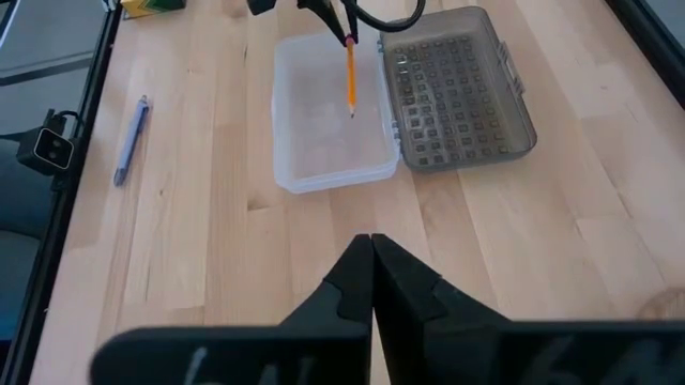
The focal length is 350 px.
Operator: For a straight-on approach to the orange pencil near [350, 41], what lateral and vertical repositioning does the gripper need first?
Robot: 0.0cm to the left, then 7.9cm up.
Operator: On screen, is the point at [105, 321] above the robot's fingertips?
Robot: No.
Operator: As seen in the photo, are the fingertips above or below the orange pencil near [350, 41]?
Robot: Below.
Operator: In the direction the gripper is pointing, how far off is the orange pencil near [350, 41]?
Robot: Around 37.1cm.
